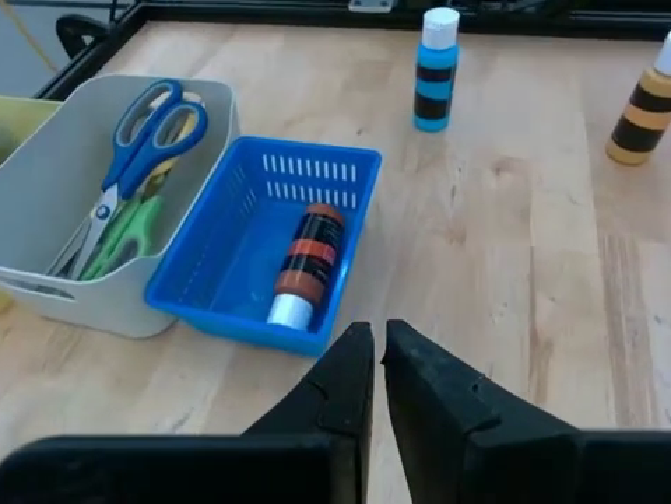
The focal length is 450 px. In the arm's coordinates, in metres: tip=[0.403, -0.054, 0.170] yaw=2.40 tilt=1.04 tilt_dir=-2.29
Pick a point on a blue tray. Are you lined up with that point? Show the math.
Blue tray: pixel (203, 252)
Going straight down, the gripper lands at: (364, 497)
Error right in the image ≈ -0.105 m
Error up in the image ≈ 0.145 m
Image right, in the arm's axes = (cos(yaw), sin(yaw)) = (cos(2.40), sin(2.40)) = (-0.737, 0.675)
Image up, in the arm's axes = (-sin(yaw), cos(yaw)) = (-0.675, -0.737)
Move = error right × image right + error up × image up = -0.105 × (-0.737, 0.675) + 0.145 × (-0.675, -0.737) = (-0.020, -0.178) m
New position = tip + move = (0.403, -0.054) + (-0.020, -0.178) = (0.383, -0.232) m
Distance to move = √((-0.020)² + (-0.178)²) = 0.179 m
Lined up (within 0.02 m)? 0.179 ≥ 0.02, so no
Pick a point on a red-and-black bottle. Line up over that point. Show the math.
Red-and-black bottle: pixel (306, 266)
Going straight down, the gripper lands at: (364, 497)
Error right in the image ≈ -0.032 m
Error up in the image ≈ 0.128 m
Image right, in the arm's axes = (cos(yaw), sin(yaw)) = (cos(2.40), sin(2.40)) = (-0.737, 0.675)
Image up, in the arm's axes = (-sin(yaw), cos(yaw)) = (-0.675, -0.737)
Move = error right × image right + error up × image up = -0.032 × (-0.737, 0.675) + 0.128 × (-0.675, -0.737) = (-0.063, -0.116) m
New position = tip + move = (0.403, -0.054) + (-0.063, -0.116) = (0.340, -0.170) m
Distance to move = √((-0.063)² + (-0.116)²) = 0.132 m
Already lined up (within 0.02 m)? 0.132 ≥ 0.02, so no
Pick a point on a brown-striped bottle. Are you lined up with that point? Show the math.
Brown-striped bottle: pixel (657, 97)
Going straight down, the gripper lands at: (364, 497)
Error right in the image ≈ 0.221 m
Error up in the image ≈ 0.241 m
Image right, in the arm's axes = (cos(yaw), sin(yaw)) = (cos(2.40), sin(2.40)) = (-0.737, 0.675)
Image up, in the arm's axes = (-sin(yaw), cos(yaw)) = (-0.675, -0.737)
Move = error right × image right + error up × image up = 0.221 × (-0.737, 0.675) + 0.241 × (-0.675, -0.737) = (-0.326, -0.028) m
New position = tip + move = (0.403, -0.054) + (-0.326, -0.028) = (0.077, -0.082) m
Distance to move = √((-0.326)² + (-0.028)²) = 0.327 m
Lined up (within 0.02 m)? 0.327 ≥ 0.02, so no
